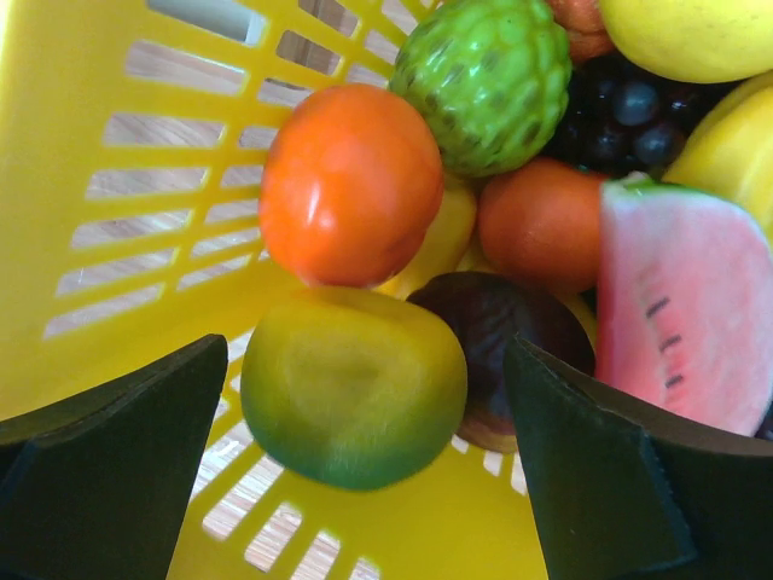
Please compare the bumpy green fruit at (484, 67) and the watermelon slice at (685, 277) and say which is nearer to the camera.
The watermelon slice
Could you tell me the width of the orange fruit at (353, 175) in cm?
About 6.2 cm
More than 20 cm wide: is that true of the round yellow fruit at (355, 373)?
No
